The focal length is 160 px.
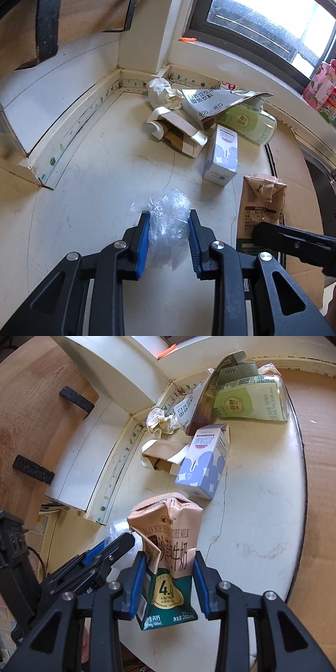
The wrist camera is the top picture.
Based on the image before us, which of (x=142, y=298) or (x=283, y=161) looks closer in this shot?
(x=142, y=298)

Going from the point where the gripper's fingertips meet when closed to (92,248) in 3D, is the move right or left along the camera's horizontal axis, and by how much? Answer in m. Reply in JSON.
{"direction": "left", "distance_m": 0.077}

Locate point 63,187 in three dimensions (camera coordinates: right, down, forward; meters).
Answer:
(-0.128, 0.023, 0.167)

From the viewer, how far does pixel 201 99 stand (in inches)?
10.49

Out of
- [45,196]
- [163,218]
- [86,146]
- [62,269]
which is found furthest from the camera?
[86,146]

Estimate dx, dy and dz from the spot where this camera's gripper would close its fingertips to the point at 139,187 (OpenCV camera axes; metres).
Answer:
(-0.033, -0.018, 0.061)

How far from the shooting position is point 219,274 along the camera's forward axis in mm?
60

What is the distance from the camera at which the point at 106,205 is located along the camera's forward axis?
0.551ft

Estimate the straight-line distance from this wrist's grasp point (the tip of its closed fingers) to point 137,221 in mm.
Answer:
49

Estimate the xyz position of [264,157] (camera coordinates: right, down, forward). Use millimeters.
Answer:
(189, -23, 275)

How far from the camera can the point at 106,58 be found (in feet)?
0.76

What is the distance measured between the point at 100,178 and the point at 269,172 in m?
0.28

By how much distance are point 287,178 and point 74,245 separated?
1.159 ft

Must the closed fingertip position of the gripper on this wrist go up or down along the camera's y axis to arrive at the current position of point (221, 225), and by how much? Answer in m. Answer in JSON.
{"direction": "down", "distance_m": 0.029}

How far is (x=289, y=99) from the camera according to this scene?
1.123 ft

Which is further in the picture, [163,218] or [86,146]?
[86,146]

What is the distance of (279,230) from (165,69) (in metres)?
0.38

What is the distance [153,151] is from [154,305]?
7.63 inches

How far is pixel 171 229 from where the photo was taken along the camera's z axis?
0.10 meters

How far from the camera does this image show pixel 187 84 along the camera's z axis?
381 mm

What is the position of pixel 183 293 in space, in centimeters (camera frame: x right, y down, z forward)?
(1.6, 12.8, 12.6)

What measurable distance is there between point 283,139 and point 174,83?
0.32 metres

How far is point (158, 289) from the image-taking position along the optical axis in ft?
0.41

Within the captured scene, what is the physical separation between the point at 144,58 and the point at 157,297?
0.38 m

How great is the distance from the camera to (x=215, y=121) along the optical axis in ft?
0.83

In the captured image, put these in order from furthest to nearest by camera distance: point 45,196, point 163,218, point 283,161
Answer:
point 283,161 > point 45,196 > point 163,218

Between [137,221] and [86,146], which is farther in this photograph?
[86,146]
